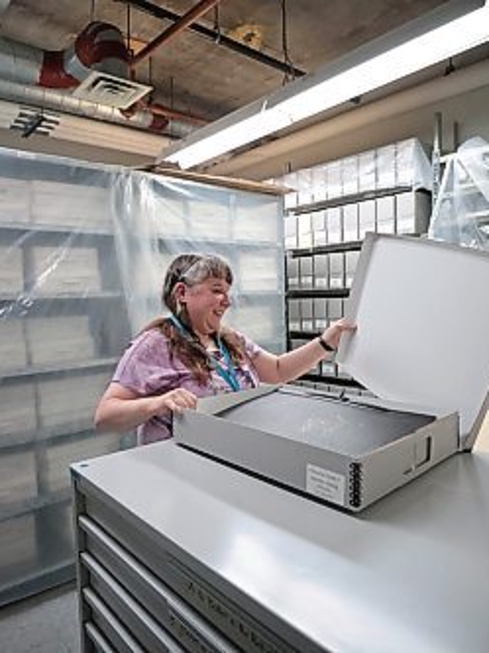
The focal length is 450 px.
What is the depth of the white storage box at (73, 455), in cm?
205.3
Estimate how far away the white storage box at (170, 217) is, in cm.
245.3
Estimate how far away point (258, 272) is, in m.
2.918
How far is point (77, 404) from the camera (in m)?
2.082
